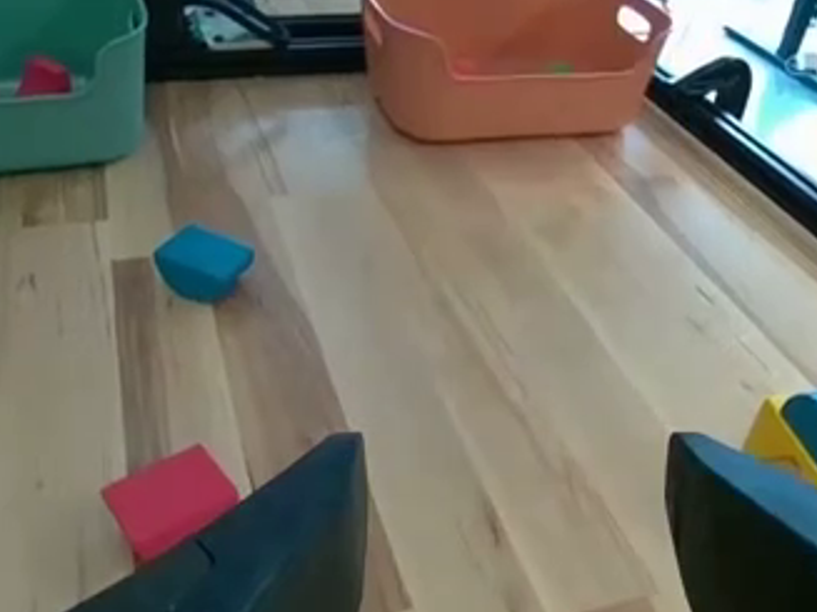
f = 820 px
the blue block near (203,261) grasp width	4.1 centimetres.
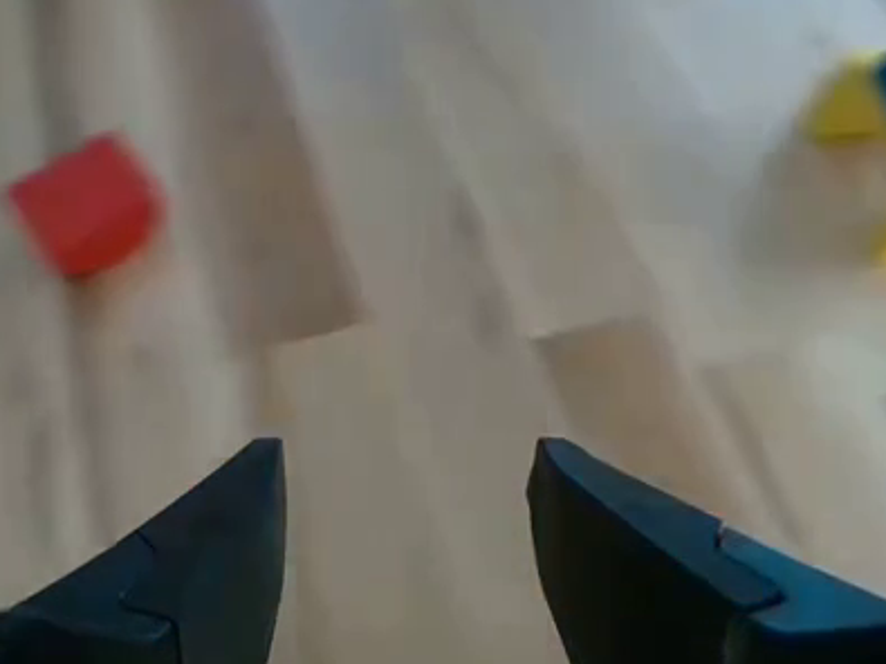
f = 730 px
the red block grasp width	3.5 centimetres.
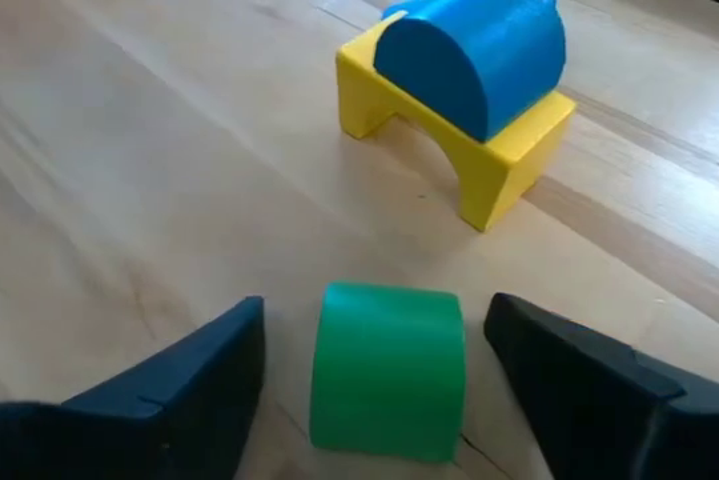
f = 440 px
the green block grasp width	2.7 centimetres.
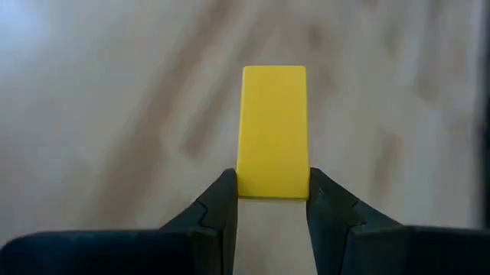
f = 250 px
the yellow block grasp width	2.7 centimetres.
